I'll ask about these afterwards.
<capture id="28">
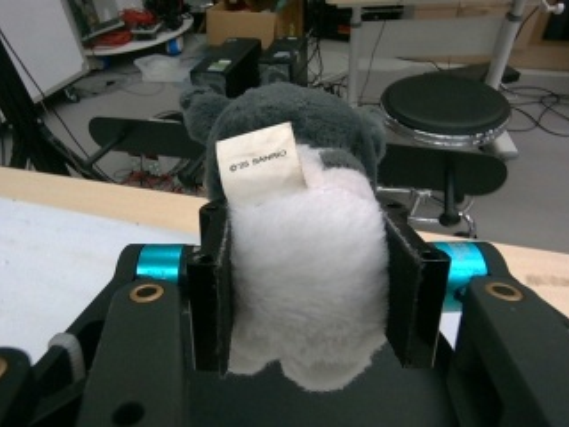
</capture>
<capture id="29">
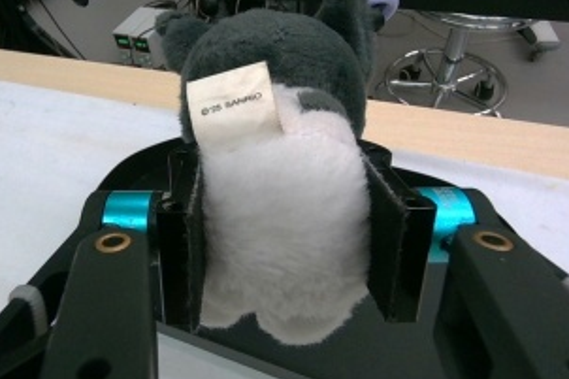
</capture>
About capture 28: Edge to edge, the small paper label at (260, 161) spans 0.020 m.
